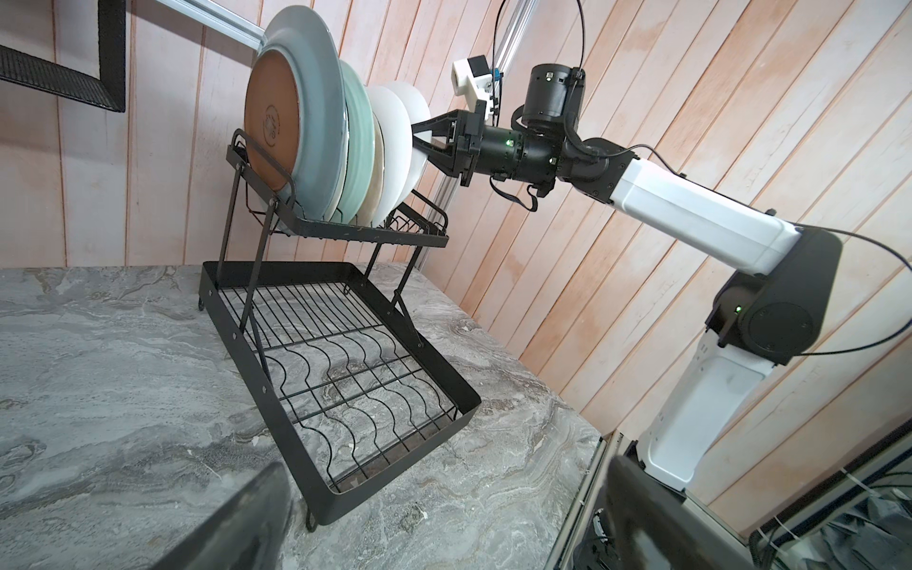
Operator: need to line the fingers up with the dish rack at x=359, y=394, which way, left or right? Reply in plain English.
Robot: Horizontally, the dish rack at x=359, y=394 is offset from the gripper to the left.
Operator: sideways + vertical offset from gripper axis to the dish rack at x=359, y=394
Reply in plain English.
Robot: The sideways and vertical offset from the gripper's axis to the dish rack at x=359, y=394 is 13.1 centimeters to the left and 26.5 centimeters down.
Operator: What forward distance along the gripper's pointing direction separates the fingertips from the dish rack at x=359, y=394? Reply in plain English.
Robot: The forward offset of the dish rack at x=359, y=394 from the gripper's fingertips along the approach axis is 31.9 centimeters.
